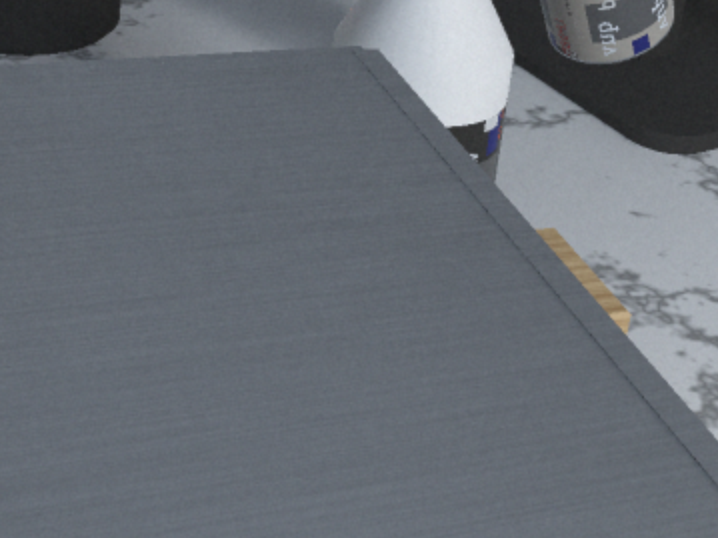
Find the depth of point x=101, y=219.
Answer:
0.348 m.
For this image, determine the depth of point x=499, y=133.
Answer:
0.606 m.
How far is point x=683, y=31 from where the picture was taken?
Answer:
0.925 m.
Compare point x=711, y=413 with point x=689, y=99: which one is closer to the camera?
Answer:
Point x=711, y=413.
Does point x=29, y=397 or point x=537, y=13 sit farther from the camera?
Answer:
Point x=537, y=13.
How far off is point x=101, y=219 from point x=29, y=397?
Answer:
0.062 m.
